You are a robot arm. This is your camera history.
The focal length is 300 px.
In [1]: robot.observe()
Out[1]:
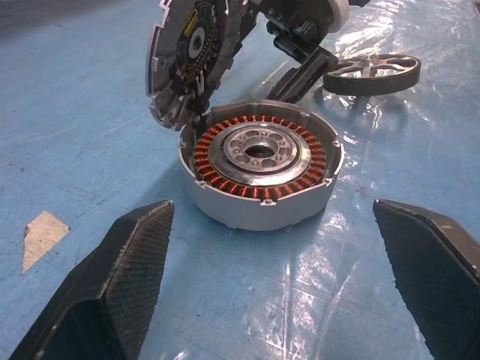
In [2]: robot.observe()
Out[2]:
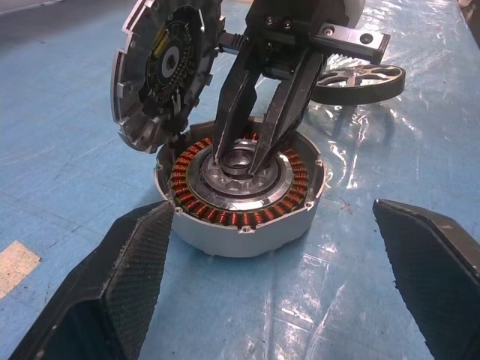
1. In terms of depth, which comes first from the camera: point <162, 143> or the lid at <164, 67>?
The lid at <164, 67>
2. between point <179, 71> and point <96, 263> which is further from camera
Point <179, 71>
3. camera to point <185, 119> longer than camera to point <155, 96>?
Yes
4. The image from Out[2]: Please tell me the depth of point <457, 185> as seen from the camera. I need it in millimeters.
202 mm
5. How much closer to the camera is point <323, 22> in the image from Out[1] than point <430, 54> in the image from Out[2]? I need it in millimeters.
150 mm
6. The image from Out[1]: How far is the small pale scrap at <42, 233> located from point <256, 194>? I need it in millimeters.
118 mm
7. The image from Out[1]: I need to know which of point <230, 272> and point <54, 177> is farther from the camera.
Point <54, 177>
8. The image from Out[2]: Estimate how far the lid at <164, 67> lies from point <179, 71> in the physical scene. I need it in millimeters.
14 mm
